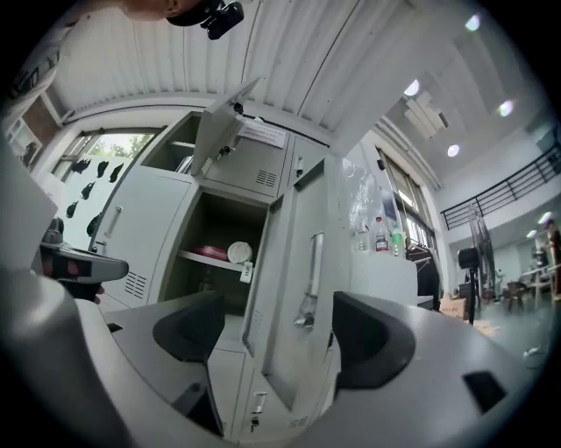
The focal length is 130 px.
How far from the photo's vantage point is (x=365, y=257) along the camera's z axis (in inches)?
16.05

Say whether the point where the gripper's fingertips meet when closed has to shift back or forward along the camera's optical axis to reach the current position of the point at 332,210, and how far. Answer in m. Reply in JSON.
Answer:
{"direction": "forward", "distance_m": 0.072}

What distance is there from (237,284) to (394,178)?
415.9cm

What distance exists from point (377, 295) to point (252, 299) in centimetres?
41.7

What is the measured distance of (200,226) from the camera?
52.5cm

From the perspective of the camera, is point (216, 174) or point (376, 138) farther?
point (376, 138)

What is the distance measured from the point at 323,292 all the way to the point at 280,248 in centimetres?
14.9

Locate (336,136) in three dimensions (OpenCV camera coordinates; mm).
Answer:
(723, -1131, 1312)

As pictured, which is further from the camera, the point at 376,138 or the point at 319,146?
the point at 376,138

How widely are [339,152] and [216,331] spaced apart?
1869mm

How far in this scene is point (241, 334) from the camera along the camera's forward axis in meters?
0.291

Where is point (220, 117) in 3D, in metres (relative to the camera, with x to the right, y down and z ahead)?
(-0.154, -0.310, 0.283)

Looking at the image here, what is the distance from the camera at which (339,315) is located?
0.073 m

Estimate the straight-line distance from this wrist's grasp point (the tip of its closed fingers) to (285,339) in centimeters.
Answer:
14.2

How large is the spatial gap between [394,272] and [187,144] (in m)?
1.047

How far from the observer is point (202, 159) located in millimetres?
351

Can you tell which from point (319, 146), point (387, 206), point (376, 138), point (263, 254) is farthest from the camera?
point (376, 138)

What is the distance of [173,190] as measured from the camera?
349 mm

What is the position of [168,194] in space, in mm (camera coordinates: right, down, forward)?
(-337, -110, 340)

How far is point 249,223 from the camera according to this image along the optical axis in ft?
2.086

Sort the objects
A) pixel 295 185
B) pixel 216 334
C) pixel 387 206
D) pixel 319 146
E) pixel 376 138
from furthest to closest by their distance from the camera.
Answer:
pixel 376 138 > pixel 387 206 > pixel 319 146 > pixel 295 185 > pixel 216 334

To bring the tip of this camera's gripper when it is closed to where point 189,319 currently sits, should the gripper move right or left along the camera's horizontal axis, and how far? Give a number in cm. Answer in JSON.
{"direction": "left", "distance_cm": 3.3}

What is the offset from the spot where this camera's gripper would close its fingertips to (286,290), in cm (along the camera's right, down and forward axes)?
(2.5, 5.6, 11.7)

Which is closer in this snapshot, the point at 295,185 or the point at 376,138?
the point at 295,185

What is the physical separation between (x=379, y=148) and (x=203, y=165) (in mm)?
5013

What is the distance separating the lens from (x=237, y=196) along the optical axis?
41.0 cm

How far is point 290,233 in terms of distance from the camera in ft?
0.876
